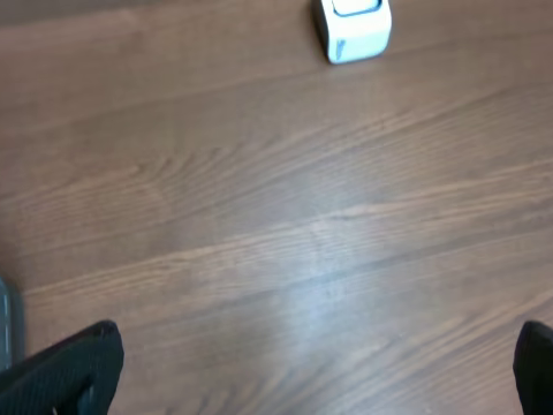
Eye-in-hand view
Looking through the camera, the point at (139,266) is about 17.9 inches away.
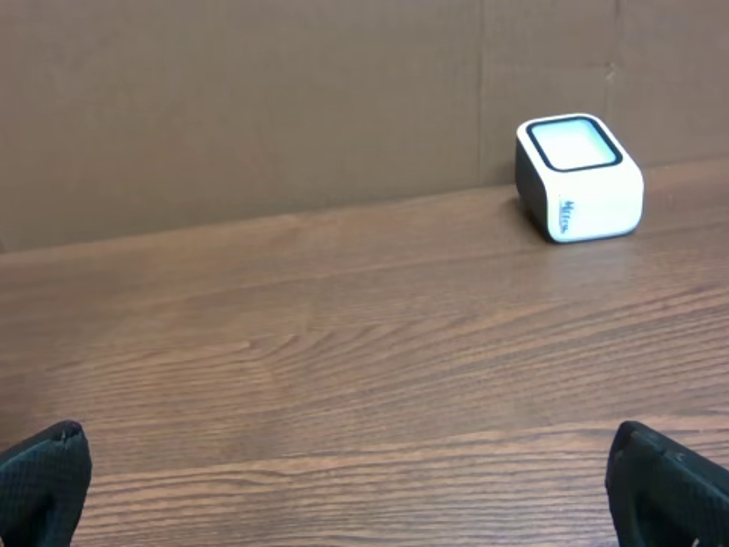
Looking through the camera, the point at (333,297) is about 17.7 inches away.
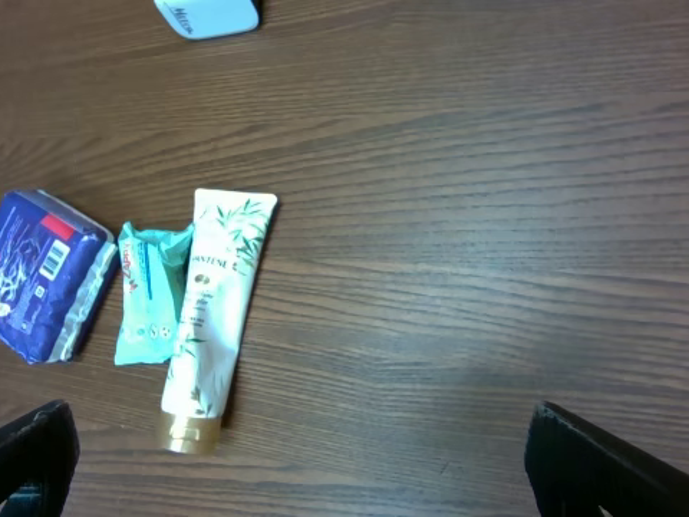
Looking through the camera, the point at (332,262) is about 15.0 inches away.
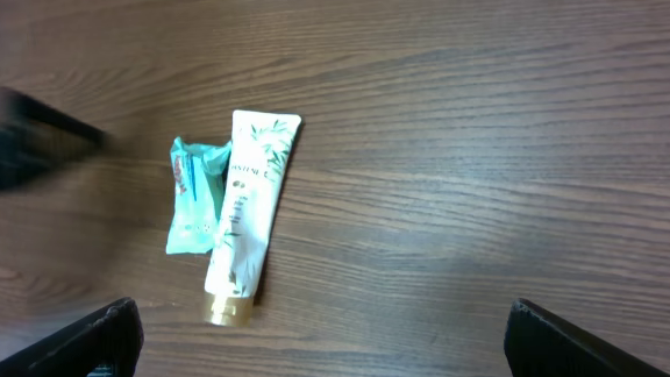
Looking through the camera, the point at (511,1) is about 13.5 inches away.
